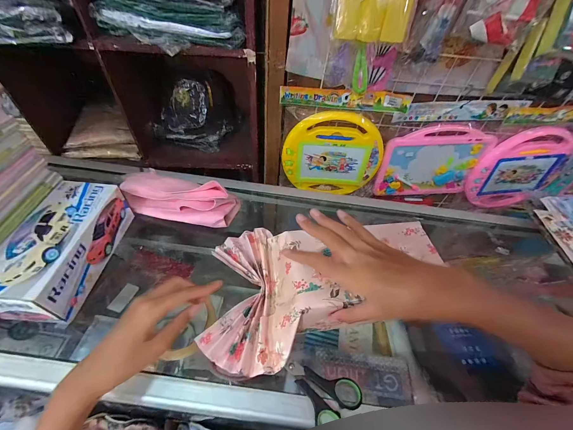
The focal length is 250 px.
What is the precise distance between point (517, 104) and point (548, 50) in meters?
0.18

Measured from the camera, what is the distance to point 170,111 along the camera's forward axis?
0.76 m

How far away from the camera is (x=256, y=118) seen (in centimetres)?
67.6

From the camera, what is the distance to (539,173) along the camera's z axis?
2.528 ft

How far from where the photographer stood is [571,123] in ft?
2.18

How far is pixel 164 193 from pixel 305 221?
0.29 meters

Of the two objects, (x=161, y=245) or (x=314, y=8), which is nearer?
(x=314, y=8)

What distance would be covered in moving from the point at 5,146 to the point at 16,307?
0.20m

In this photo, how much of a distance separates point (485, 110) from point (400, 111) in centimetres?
22.1

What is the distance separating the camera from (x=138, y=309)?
0.26 m

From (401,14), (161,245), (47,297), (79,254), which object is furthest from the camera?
(161,245)

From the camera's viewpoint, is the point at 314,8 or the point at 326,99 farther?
the point at 326,99

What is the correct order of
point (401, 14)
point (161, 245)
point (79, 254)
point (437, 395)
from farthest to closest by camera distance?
1. point (161, 245)
2. point (437, 395)
3. point (401, 14)
4. point (79, 254)

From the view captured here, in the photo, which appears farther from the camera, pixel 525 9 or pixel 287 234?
pixel 525 9

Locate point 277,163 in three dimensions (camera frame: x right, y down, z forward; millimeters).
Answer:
(-29, -159, 781)

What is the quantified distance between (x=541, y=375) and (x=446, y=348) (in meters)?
0.16

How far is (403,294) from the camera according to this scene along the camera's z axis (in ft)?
0.78

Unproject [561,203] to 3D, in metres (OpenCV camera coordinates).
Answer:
(0.558, -0.024, 0.513)

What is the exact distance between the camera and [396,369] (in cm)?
45.1

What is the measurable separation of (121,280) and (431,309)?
0.64 m

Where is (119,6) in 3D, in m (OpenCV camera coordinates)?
(-0.334, -0.416, 0.506)

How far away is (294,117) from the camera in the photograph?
65.9 cm

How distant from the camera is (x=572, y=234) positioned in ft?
1.53
